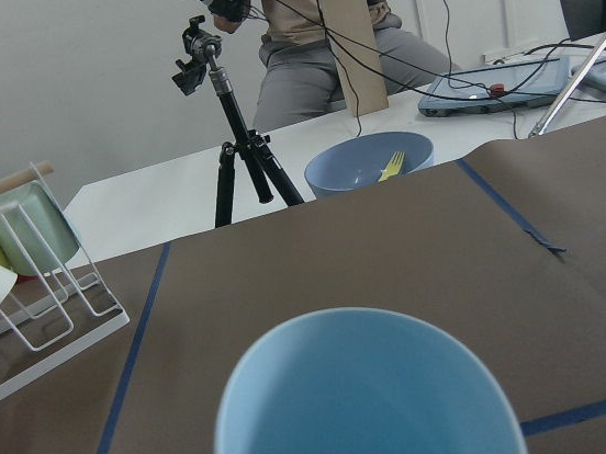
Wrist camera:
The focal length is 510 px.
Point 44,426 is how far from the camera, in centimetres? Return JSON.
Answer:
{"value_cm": 44.5}
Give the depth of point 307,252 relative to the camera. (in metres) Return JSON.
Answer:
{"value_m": 0.566}
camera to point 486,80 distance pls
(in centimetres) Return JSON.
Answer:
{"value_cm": 111.4}
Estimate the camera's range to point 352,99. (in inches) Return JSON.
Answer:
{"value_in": 48.0}
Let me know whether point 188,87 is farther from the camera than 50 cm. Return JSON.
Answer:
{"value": true}
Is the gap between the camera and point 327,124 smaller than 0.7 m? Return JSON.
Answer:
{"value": false}
